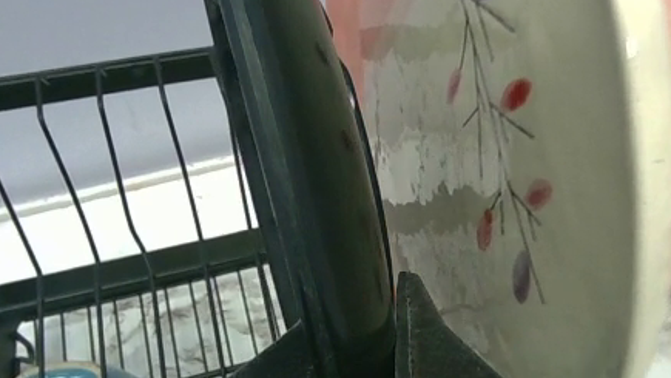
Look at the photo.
Question: how far r the fingers from the beige-pink round ceramic plate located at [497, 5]
[a] 2.8 inches [b] 1.4 inches [c] 5.4 inches [d] 0.7 inches
Answer: a

